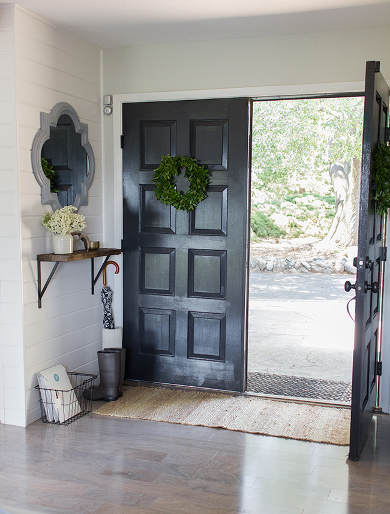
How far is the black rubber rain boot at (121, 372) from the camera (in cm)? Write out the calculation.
Edges: (106, 347), (121, 396)
Real size ≈ 37.6 cm
Apparent size = sqrt((121 - 106)^2 + (396 - 347)^2) = 51 px
Focal length ≈ 510 px
Distance from the camera = focal length * real size / apparent size = 510 * 37.6 / 51 = 376.0 cm
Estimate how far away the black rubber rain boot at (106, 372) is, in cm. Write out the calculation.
Edges: (101, 350), (101, 399)
Real size ≈ 35.2 cm
Apparent size = 399 - 350 = 49 px
Distance from the camera = focal length * real size / apparent size = 510 * 35.2 / 49 = 366.4 cm
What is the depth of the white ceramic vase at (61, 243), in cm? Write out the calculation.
Edges: (52, 243), (73, 243)
Real size ≈ 13.3 cm
Apparent size = 73 - 52 = 21 px
Distance from the camera = focal length * real size / apparent size = 510 * 13.3 / 21 = 323.0 cm
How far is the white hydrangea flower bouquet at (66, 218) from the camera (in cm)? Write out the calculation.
Edges: (44, 226), (83, 215)
Real size ≈ 25.6 cm
Apparent size = sqrt((83 - 44)^2 + (226 - 215)^2) = 41 px
Distance from the camera = focal length * real size / apparent size = 510 * 25.6 / 41 = 318.4 cm
